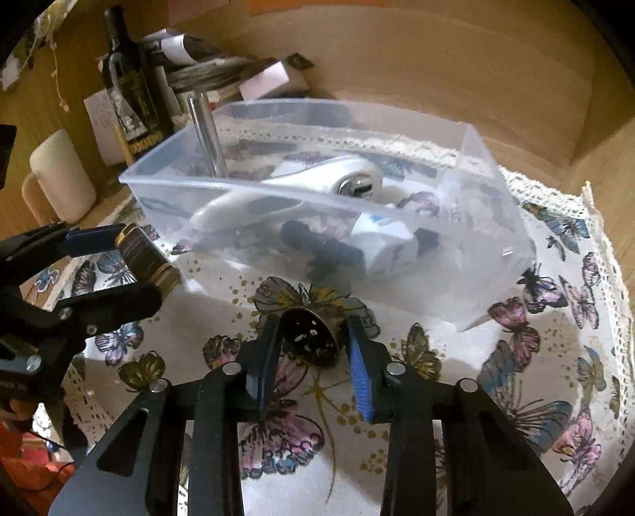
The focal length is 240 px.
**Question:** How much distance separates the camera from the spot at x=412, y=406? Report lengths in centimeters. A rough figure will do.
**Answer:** About 6 centimeters.

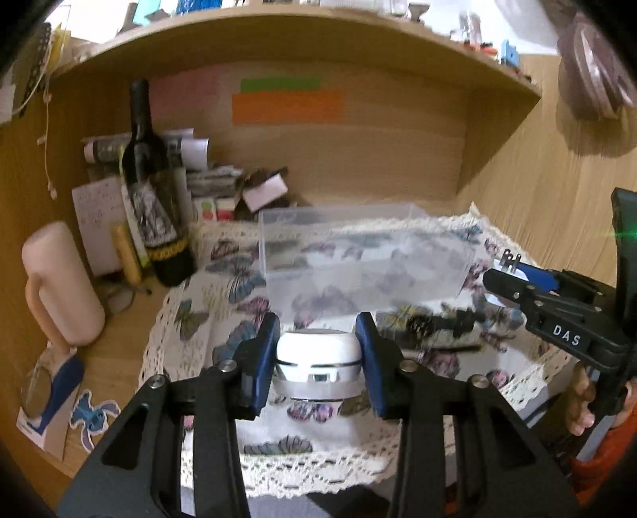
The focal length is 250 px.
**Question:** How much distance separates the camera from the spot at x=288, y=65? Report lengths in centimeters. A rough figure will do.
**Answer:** About 34 centimeters.

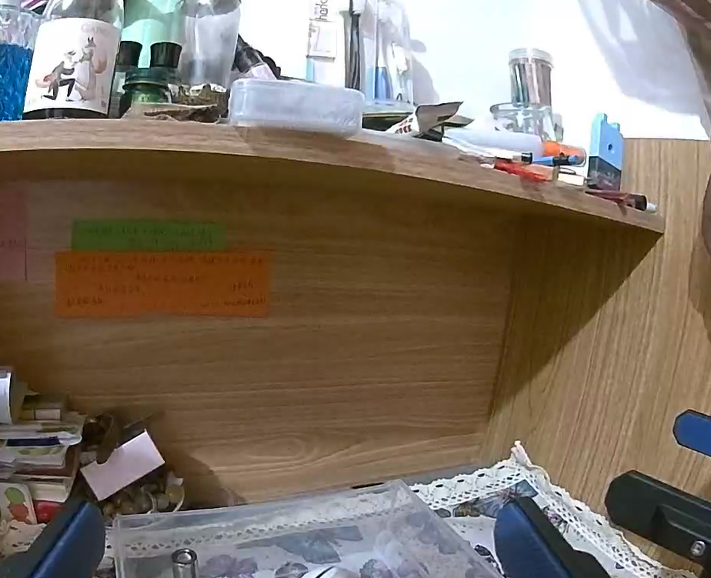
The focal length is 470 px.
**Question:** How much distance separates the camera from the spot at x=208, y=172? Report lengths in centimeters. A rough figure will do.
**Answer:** About 33 centimeters.

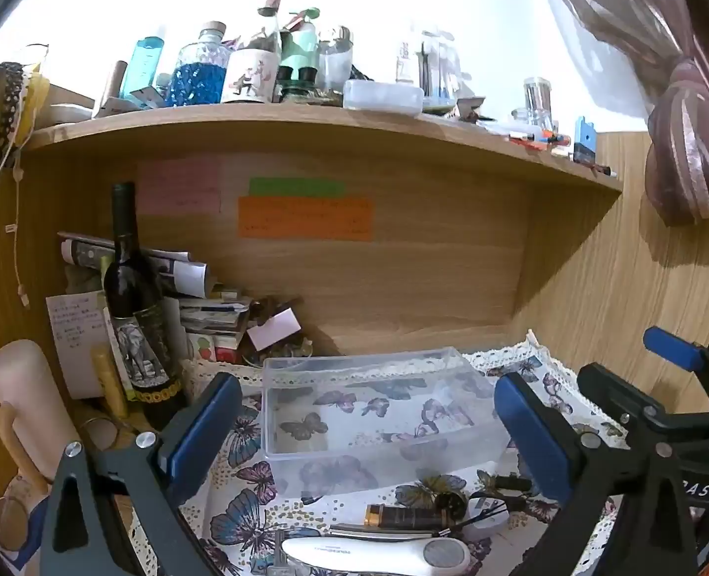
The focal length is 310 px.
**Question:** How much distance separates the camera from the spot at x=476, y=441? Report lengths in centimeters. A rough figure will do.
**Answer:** About 27 centimeters.

